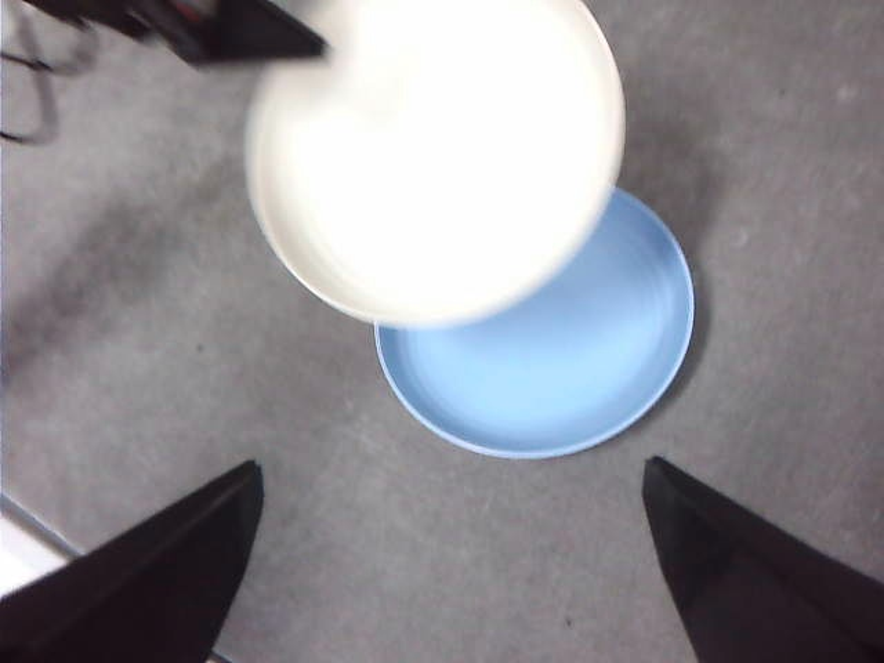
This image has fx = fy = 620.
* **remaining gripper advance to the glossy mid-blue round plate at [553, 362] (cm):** 25.7
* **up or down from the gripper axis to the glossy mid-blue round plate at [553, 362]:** down
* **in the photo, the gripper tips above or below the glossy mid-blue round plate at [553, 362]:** below
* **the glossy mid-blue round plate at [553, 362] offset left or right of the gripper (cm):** right by 6.3
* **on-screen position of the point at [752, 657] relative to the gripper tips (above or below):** below
